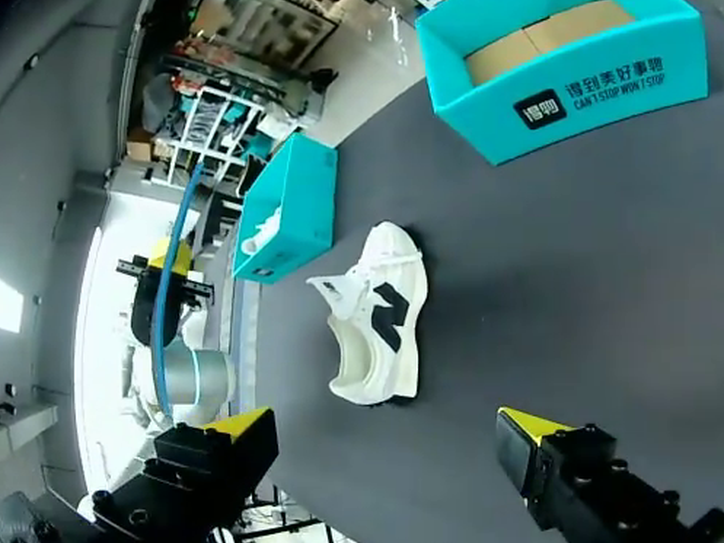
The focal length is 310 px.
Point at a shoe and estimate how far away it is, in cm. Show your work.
Pixel: (375, 300)
Edges: (362, 254), (391, 398)
Size in pixels = √((391 - 362)² + (398 - 254)²) = 147 px
True size ≈ 21.8 cm
Depth = focal length × true size / size in pixels = 310 × 21.8 / 147 = 46.0 cm
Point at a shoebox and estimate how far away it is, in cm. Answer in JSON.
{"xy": [294, 184], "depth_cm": 64.7}
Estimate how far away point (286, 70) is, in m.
2.833
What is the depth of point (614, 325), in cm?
26.1
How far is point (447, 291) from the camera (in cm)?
43.7
